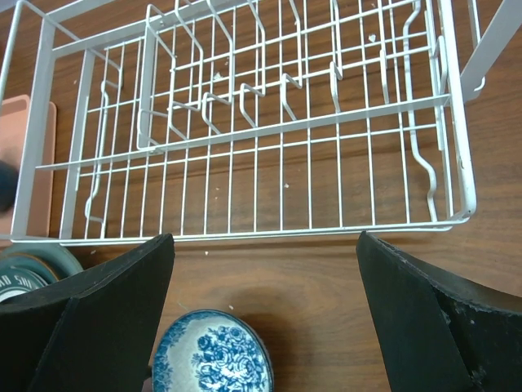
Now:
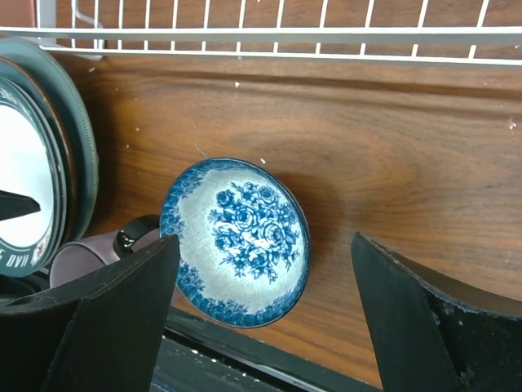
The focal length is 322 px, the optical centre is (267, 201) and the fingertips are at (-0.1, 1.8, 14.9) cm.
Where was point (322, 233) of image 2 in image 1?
[282, 359]
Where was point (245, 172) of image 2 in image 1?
[217, 318]
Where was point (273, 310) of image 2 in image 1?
out of view
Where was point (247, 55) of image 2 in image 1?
[211, 236]
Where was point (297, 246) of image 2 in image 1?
[264, 373]
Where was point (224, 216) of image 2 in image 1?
[205, 358]
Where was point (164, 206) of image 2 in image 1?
[156, 356]
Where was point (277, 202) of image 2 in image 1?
[245, 338]
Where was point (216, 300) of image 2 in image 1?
out of view
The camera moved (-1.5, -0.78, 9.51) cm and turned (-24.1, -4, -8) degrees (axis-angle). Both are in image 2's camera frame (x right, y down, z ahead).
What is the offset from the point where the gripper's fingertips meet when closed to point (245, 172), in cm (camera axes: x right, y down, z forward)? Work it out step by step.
In image 1: (217, 318)
Lens distortion: small
Without the rotation = (217, 318) rotated by (24.1, 4, 8) degrees = (237, 172)
Parallax in x = 237 - 245 = -8 px, too small to triangulate
Depth by eye ≈ 22.8 cm
Right of the camera = (x - centre x) * depth / focal length = (245 - 267) * 22.8 / 322 = -1.6 cm
Down from the camera = (y - centre y) * depth / focal length = (172 - 201) * 22.8 / 322 = -2.1 cm
From the fingertips = (right, down, depth) - fingertips = (-1.6, -2.1, 22.8) - (-0.1, 1.8, 14.9) = (-1.5, -3.9, 7.9) cm
Between the fingers? no
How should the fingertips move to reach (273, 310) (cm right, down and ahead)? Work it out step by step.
In image 1: out of view, so can't triangulate
Depth by eye ≈ 21.5 cm
Right of the camera = (x - centre x) * depth / focal length = (273 - 267) * 21.5 / 322 = 0.4 cm
Down from the camera = (y - centre y) * depth / focal length = (310 - 201) * 21.5 / 322 = 7.3 cm
From the fingertips = (right, down, depth) - fingertips = (0.4, 7.3, 21.5) - (-0.1, 1.8, 14.9) = (0.5, 5.5, 6.6) cm
Between the fingers? no
